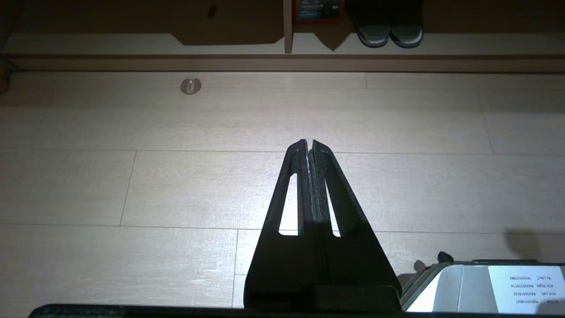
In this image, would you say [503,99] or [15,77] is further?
[15,77]

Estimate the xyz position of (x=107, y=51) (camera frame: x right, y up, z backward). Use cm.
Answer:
(-48.5, 30.5, -78.6)

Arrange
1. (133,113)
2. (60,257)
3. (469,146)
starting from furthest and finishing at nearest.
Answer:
(133,113), (469,146), (60,257)

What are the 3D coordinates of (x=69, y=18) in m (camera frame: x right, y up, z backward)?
(-0.620, 0.416, -0.827)

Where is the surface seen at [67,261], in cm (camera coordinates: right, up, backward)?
(-50.4, -23.3, -66.6)

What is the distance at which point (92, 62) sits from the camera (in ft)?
2.65

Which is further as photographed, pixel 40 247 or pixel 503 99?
pixel 503 99

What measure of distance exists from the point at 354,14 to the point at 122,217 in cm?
79.7

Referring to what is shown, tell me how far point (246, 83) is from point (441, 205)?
60.2cm

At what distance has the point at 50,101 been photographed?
0.82 meters

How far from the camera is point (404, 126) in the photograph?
76.4 cm

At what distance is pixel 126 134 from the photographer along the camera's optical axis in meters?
0.78

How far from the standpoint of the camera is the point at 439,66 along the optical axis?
79.3 cm

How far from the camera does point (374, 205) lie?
69.3cm

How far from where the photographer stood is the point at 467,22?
0.79 meters

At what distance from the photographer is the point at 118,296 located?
63.7 centimetres

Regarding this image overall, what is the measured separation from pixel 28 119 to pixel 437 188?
111.2 cm

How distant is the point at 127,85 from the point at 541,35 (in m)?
1.15

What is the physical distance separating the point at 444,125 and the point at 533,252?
35.1cm

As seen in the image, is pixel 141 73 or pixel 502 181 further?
pixel 141 73

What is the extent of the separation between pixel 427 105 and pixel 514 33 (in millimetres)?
298

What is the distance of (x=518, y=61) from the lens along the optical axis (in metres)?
0.76

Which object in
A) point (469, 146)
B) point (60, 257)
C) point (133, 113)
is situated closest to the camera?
point (60, 257)
